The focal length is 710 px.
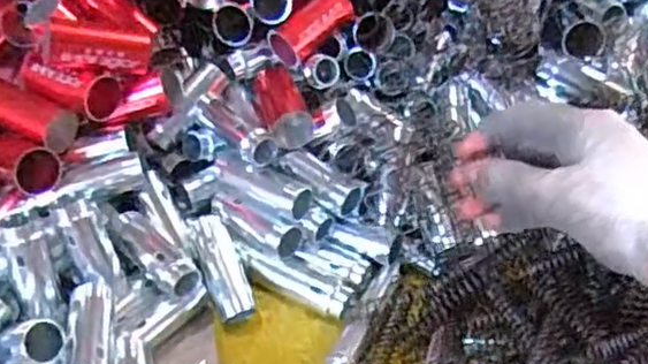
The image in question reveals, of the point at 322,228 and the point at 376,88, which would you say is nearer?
the point at 322,228

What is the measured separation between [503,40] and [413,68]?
7.1 centimetres

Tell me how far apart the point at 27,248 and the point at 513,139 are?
28.2cm

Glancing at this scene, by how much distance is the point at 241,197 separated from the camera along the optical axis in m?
0.481

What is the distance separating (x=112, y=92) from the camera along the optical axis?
466mm

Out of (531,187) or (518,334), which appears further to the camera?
(518,334)

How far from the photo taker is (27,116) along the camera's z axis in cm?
48.0

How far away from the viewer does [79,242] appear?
0.423m

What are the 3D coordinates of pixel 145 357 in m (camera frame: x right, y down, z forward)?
(-0.105, 0.103, 0.418)

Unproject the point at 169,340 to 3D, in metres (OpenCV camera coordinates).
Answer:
(-0.097, 0.100, 0.449)

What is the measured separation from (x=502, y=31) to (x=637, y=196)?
248 millimetres

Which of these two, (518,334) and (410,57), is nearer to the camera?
(518,334)

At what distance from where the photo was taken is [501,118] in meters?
0.398

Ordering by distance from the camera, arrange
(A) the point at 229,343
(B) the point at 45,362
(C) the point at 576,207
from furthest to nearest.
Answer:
(A) the point at 229,343, (B) the point at 45,362, (C) the point at 576,207

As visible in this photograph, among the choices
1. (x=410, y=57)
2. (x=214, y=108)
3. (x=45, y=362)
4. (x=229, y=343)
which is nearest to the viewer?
(x=45, y=362)

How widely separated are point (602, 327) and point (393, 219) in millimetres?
152

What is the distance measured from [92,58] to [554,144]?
0.924 feet

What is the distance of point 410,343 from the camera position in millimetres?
439

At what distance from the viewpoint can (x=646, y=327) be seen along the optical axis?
0.420 meters

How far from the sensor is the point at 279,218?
1.530 feet

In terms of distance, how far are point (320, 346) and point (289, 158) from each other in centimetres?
12.9

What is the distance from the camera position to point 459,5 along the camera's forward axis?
21.81 inches

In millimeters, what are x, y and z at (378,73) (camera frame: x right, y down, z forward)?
(42, -84, 549)
